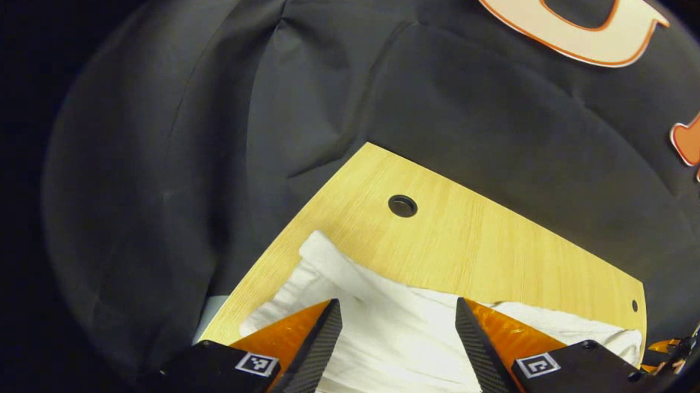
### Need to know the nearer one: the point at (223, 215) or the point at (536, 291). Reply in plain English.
That would be the point at (536, 291).

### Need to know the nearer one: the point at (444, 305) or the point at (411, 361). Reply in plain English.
That would be the point at (411, 361).

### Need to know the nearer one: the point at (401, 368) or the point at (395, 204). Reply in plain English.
That would be the point at (401, 368).

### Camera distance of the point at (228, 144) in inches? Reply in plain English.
17.4 inches.

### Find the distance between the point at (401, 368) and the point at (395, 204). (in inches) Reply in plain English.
It's about 12.2 inches.

